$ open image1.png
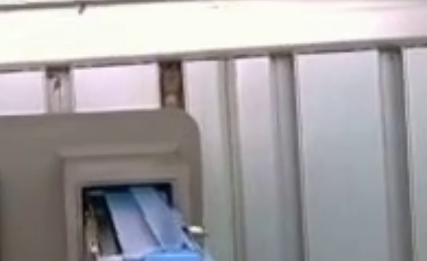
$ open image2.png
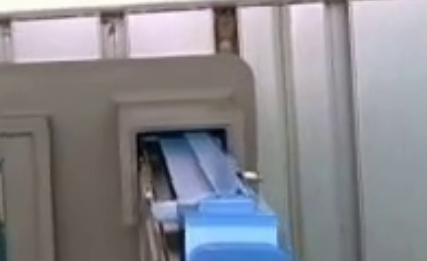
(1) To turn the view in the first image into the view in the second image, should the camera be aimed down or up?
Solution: down
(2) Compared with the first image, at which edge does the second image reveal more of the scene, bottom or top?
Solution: bottom
